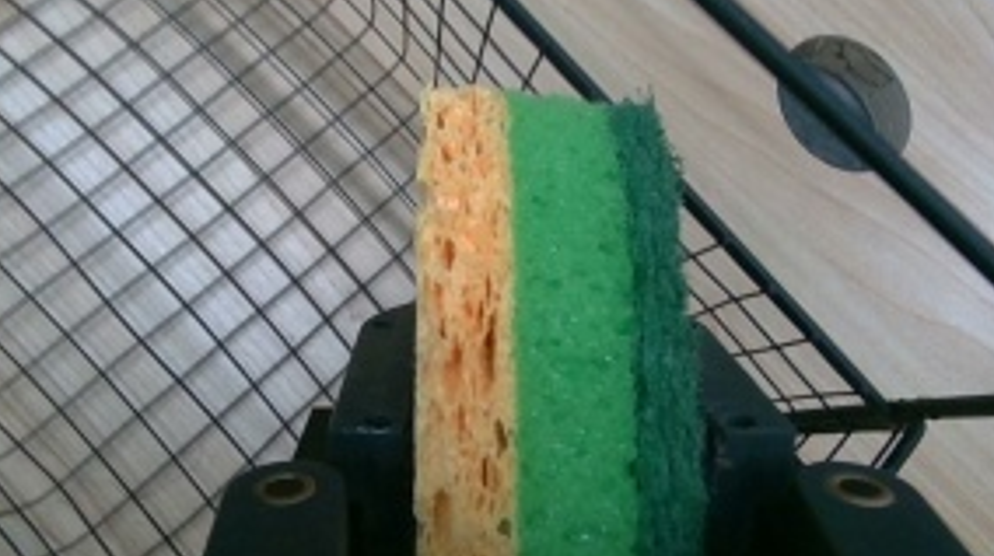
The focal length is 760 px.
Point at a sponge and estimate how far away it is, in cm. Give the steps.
Pixel: (561, 494)
Endpoints: (418, 410), (694, 410)
Apparent size = 694 - 418 = 276 px
True size ≈ 2.5 cm
Depth = focal length * true size / apparent size = 760 * 2.5 / 276 = 6.9 cm
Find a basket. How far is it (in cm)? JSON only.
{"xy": [71, 194], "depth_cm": 20.0}
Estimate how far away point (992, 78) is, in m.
0.265
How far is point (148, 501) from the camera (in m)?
0.184
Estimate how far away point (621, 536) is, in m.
0.066
